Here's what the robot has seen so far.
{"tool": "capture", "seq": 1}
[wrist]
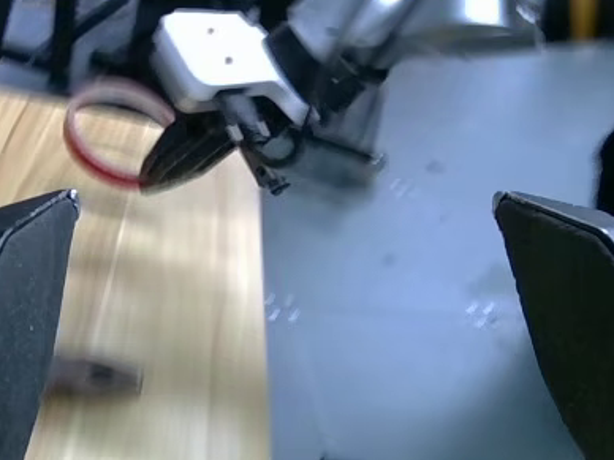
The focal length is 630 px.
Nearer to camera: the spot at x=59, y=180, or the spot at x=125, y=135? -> It's the spot at x=59, y=180.
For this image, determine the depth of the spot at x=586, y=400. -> Around 88 mm.
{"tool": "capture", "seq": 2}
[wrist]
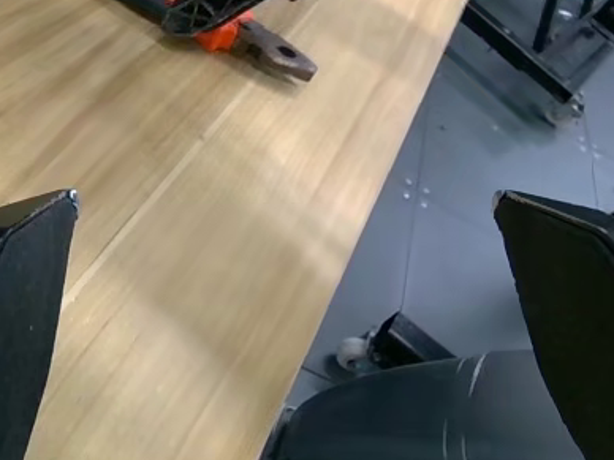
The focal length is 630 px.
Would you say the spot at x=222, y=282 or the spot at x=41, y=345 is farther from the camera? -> The spot at x=222, y=282 is the farther one.
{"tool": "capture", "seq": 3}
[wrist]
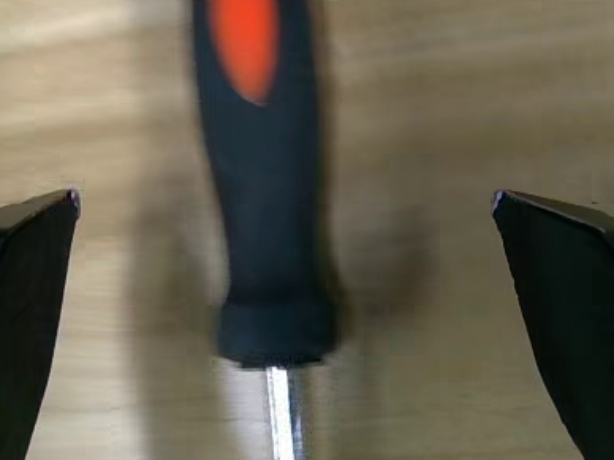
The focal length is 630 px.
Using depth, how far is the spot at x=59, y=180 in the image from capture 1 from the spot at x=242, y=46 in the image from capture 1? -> Somewhere around 173 mm.
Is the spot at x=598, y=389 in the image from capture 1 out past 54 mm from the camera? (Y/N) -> Y
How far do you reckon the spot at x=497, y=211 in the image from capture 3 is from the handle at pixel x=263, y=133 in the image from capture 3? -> Around 46 mm.
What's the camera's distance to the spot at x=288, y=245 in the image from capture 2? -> Roughly 291 mm.
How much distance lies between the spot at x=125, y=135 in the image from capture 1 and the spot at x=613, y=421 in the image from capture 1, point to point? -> That's roughly 451 mm.
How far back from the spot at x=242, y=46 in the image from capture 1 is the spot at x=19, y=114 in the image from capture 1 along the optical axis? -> 133 mm farther.
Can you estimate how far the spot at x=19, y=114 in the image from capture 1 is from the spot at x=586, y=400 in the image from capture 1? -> Approximately 479 mm.
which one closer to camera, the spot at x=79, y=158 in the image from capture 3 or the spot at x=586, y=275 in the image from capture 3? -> It looks like the spot at x=586, y=275 in the image from capture 3 is nearer.
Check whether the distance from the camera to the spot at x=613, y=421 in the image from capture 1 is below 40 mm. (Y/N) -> N
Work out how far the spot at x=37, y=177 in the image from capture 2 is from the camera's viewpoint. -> The camera is 252 mm from the spot at x=37, y=177 in the image from capture 2.
